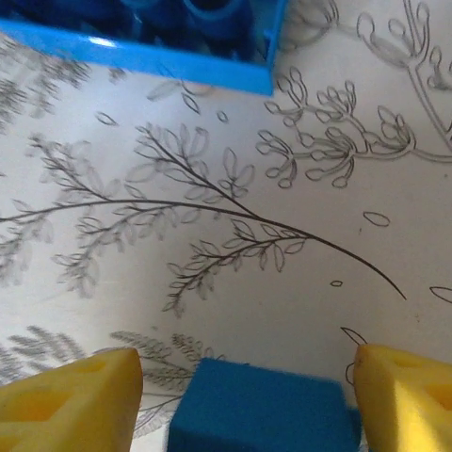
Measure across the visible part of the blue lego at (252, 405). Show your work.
Actual span ≈ 3.8 cm
Opposite edges: (179, 405), (346, 405)
Apparent span = 346 − 179 = 167 px
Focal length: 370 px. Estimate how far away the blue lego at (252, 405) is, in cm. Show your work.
Depth = focal length × actual span ÷ apparent span = 370 × 3.8 ÷ 167 = 8.4 cm
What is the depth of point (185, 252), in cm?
10.1
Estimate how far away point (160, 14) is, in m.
0.08
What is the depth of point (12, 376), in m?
0.11
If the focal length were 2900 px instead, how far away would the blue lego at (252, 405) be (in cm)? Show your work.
Depth = focal length × actual span ÷ apparent span = 2900 × 3.8 ÷ 167 = 66.0 cm
